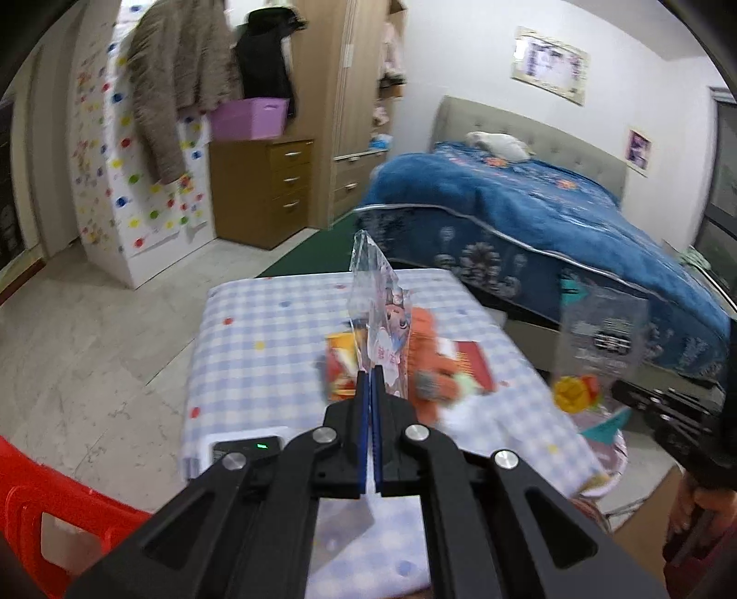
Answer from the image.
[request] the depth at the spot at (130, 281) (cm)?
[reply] Roughly 103.3 cm.
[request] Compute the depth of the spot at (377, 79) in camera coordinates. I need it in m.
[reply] Close to 1.538 m.
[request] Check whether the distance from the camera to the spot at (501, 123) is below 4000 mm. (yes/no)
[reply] Yes.
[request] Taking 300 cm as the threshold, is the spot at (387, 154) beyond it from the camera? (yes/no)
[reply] No.
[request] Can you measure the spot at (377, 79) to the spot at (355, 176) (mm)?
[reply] They're about 794 mm apart.
